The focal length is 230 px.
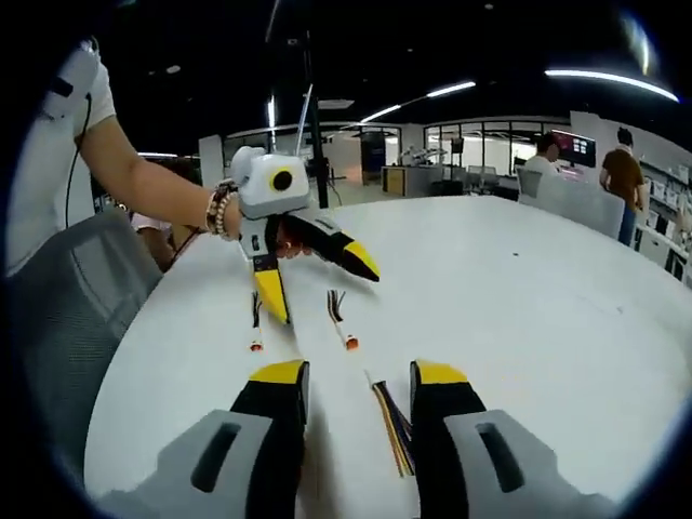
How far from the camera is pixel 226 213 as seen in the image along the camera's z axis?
0.840ft

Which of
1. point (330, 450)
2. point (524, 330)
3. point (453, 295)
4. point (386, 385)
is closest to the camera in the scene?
point (330, 450)

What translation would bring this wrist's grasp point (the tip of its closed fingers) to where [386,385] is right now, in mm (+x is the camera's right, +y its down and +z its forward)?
(11, 28, 12)

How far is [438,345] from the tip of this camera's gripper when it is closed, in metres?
0.072

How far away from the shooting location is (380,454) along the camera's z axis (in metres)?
0.093

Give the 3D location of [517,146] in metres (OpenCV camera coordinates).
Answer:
(4.116, -2.936, 4.116)

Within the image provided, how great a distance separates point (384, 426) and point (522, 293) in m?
0.222

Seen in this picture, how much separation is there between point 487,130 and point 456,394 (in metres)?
6.655

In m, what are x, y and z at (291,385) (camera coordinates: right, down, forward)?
(-0.026, 0.052, 0.084)

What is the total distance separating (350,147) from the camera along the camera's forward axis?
5391mm

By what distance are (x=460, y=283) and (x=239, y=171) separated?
28.3 centimetres

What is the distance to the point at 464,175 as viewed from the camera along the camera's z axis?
4615 mm

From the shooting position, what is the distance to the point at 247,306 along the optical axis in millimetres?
233

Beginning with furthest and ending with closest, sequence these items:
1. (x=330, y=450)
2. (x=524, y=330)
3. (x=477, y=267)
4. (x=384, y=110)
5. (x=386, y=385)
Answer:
(x=384, y=110) → (x=477, y=267) → (x=524, y=330) → (x=386, y=385) → (x=330, y=450)

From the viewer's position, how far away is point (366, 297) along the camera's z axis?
240 millimetres

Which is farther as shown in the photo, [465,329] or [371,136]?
[371,136]

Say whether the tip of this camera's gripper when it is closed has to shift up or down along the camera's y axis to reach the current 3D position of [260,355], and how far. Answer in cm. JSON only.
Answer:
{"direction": "down", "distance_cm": 2.1}

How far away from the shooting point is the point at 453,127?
5101mm

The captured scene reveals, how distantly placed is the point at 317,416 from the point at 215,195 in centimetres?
28.1

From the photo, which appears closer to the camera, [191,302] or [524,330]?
[524,330]

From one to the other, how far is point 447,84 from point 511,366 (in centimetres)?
529.4

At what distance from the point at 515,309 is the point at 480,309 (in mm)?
43

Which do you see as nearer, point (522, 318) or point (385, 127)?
point (522, 318)

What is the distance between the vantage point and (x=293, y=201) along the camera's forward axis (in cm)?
24.8

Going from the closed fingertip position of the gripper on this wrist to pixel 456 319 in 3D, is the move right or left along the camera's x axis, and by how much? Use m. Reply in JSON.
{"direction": "right", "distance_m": 0.086}

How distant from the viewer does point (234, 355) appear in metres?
0.166

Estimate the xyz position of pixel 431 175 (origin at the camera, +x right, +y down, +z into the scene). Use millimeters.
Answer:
(1769, -1980, 4724)
